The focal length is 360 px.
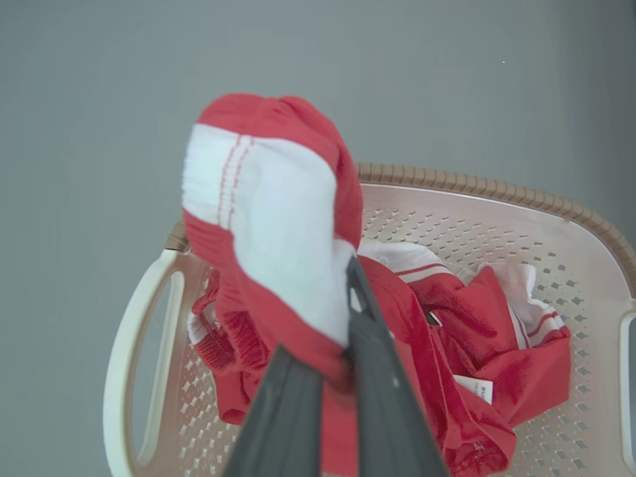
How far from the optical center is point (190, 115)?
0.39 meters

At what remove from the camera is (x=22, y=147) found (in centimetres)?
36.9

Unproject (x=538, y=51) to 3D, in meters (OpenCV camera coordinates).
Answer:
(0.279, -0.237, 0.438)

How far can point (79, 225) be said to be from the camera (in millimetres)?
360

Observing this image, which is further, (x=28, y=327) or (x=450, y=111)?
(x=450, y=111)

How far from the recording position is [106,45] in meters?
0.39

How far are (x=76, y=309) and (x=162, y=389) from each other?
21.2 cm

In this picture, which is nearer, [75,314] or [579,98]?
[75,314]

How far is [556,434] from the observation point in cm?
23.9

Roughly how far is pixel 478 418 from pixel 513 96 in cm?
38.0

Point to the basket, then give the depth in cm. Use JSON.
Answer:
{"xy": [510, 194], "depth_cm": 24.4}

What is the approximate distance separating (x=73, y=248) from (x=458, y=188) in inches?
14.06

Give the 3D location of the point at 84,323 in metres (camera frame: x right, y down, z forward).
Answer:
(-0.223, 0.082, 0.345)

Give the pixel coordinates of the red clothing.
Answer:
(274, 194)

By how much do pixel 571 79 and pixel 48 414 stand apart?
68.9 centimetres

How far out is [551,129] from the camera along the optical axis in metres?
0.42

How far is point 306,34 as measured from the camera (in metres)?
0.42

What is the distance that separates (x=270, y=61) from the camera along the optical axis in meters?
0.41

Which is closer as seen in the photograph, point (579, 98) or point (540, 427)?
point (540, 427)
